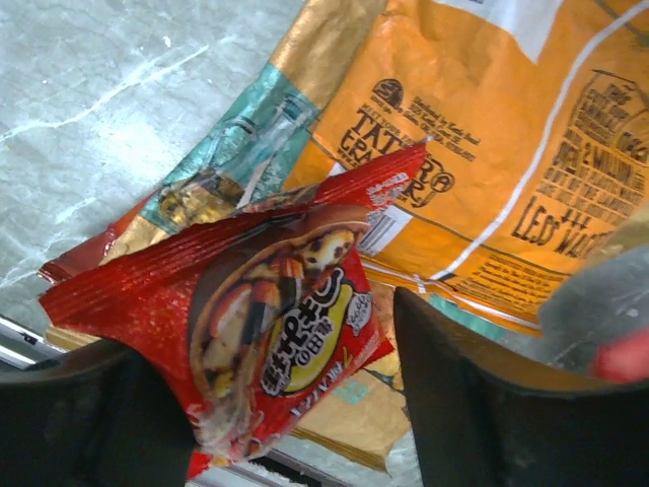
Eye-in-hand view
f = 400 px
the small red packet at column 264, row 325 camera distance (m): 0.10
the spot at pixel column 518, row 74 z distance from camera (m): 0.14
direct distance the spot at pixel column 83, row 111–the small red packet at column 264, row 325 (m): 0.16
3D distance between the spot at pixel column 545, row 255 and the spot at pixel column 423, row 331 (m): 0.11
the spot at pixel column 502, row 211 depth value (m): 0.16
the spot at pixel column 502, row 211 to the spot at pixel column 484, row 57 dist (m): 0.06
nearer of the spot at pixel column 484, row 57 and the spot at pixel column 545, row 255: spot at pixel column 484, row 57
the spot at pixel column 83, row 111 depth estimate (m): 0.19
